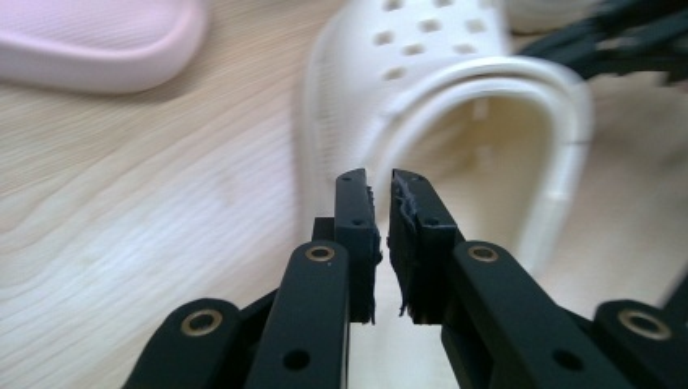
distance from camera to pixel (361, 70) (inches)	6.4
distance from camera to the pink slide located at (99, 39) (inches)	6.4
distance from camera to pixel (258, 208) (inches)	7.3
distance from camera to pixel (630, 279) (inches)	9.0
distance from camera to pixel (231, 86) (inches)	8.0
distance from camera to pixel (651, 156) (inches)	10.6
